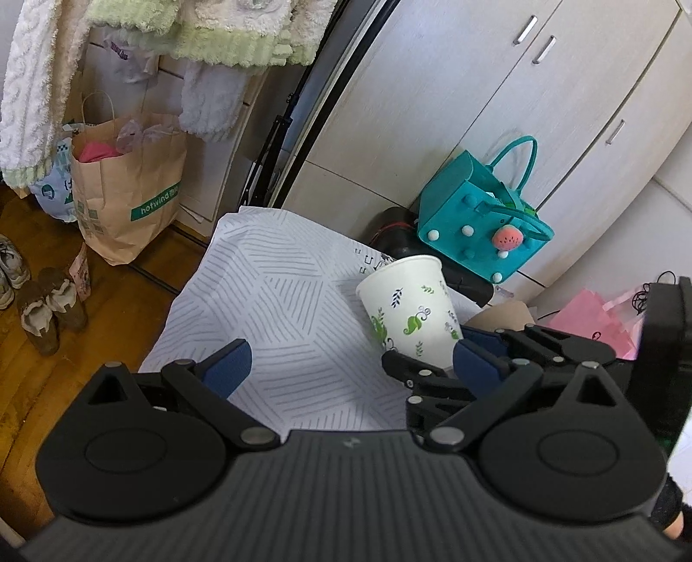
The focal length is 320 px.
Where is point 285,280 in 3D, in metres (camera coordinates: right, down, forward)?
(-0.048, 0.010, 0.240)

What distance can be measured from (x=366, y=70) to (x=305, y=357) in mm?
656

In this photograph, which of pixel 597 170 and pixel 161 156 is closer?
pixel 161 156

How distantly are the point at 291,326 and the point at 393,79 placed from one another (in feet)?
2.108

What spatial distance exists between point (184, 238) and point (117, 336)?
43.5 cm

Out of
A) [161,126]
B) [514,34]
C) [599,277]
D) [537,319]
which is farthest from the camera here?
[537,319]

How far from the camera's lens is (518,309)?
25.3cm

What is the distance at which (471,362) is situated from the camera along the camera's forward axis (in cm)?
12.1

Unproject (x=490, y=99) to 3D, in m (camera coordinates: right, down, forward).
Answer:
(0.339, -0.406, 0.648)

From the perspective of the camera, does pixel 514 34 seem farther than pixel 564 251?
No

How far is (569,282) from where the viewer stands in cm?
100.7

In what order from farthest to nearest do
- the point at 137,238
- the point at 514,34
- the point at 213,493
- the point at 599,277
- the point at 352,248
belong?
the point at 599,277
the point at 137,238
the point at 514,34
the point at 352,248
the point at 213,493

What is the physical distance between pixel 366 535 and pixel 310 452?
0.022 meters

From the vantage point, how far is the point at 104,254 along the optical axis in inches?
25.80

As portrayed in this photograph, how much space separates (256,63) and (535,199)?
2.702ft

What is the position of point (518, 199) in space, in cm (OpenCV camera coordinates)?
(40.6, -16.3, 68.8)

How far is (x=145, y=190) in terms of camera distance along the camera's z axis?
65.2 centimetres

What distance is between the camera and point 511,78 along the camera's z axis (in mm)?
603

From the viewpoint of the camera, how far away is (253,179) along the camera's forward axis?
3.440 ft

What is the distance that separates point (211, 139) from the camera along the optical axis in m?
0.743

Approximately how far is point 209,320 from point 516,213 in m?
0.541

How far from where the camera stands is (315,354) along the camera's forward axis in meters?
0.212

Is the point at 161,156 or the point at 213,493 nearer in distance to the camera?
the point at 213,493
